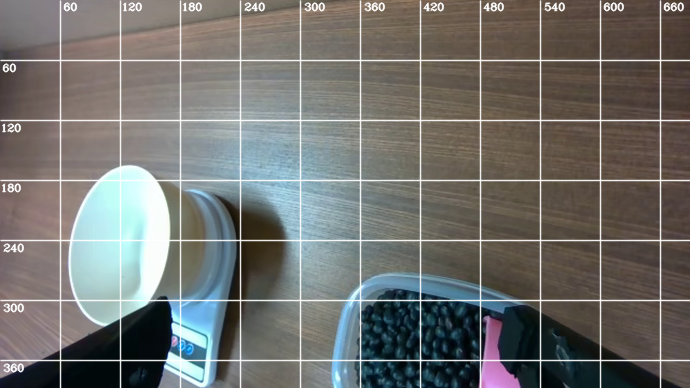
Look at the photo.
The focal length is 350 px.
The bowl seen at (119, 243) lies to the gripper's left.
